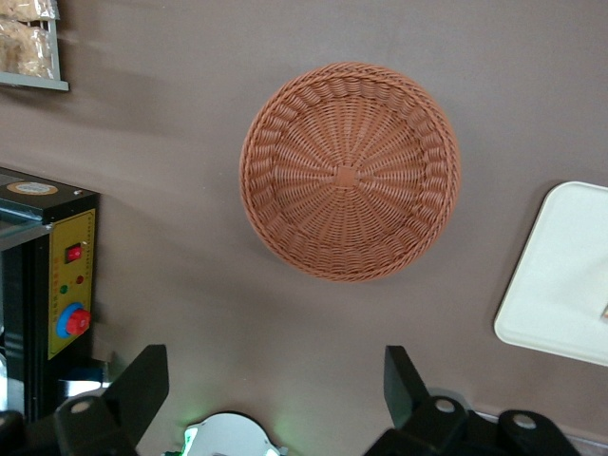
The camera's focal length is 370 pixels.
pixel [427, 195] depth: 51.3cm.
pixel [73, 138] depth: 57.5cm.
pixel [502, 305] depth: 57.2cm.
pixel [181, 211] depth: 59.1cm.
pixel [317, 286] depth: 60.2cm.
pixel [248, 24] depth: 50.0cm.
